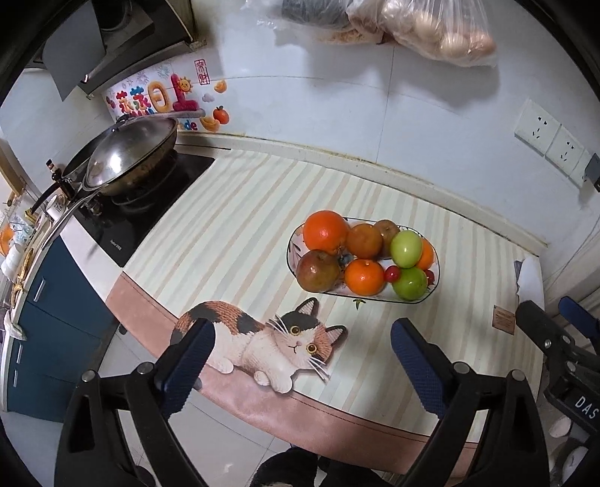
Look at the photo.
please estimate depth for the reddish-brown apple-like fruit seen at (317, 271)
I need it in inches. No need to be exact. Looks like 12 inches.
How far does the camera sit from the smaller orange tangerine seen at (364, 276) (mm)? Estimated at 328 millimetres.
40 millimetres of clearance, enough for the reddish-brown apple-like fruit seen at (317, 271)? Nope
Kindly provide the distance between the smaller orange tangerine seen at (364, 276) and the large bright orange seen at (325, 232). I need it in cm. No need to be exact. Estimated: 9 centimetres.
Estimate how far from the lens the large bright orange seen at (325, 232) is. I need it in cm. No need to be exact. About 35 centimetres from the camera.
